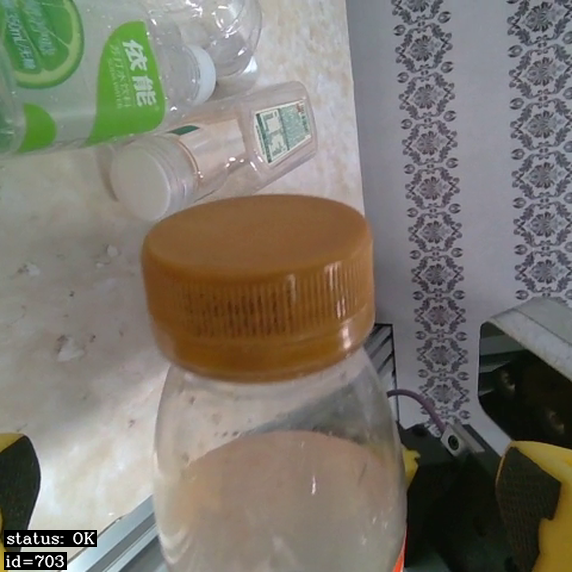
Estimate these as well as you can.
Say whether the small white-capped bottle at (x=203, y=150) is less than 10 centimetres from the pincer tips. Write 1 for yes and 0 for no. 0
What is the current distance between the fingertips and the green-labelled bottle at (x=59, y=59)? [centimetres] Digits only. 15.0
